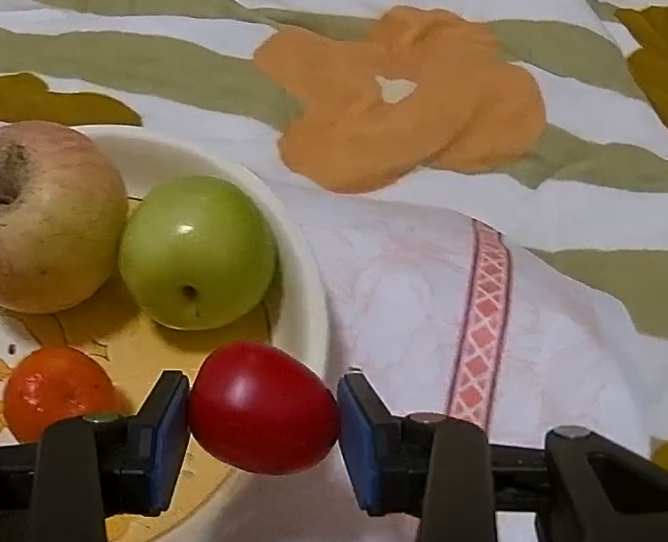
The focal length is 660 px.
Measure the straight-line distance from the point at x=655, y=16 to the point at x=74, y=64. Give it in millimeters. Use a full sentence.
A string stretched from the point at x=655, y=16 to the point at x=74, y=64 would measure 670 mm.

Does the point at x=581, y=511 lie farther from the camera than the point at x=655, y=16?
no

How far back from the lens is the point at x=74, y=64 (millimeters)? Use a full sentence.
Measured from the camera, the point at x=74, y=64 is 632 mm away.

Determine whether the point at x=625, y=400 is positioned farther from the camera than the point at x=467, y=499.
yes

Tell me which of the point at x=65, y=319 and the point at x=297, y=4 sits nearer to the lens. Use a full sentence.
Looking at the point at x=65, y=319 and the point at x=297, y=4, the camera sits closer to the point at x=65, y=319.

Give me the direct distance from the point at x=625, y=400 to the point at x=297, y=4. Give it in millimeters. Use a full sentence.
A straight line from the point at x=625, y=400 to the point at x=297, y=4 would be 579 mm long.

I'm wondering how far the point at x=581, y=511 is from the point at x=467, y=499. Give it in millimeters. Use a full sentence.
The estimated distance from the point at x=581, y=511 to the point at x=467, y=499 is 14 mm.

